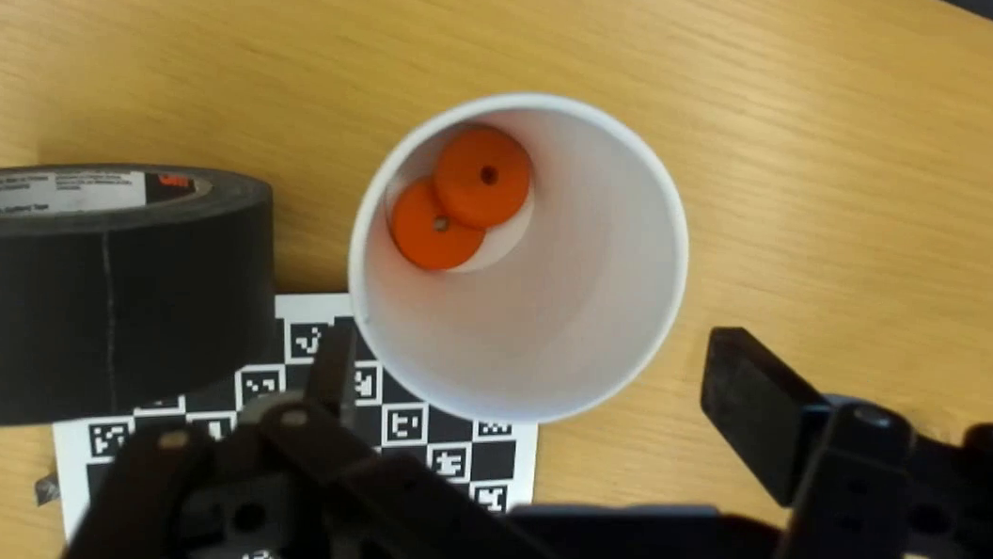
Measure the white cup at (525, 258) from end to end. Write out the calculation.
Real size ≈ 8.7 cm
Endpoints: (349, 258), (687, 258)
Size in pixels = 687 - 349 = 338 px
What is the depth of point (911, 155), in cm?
28.9
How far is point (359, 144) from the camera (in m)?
0.273
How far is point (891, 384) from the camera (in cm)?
31.8
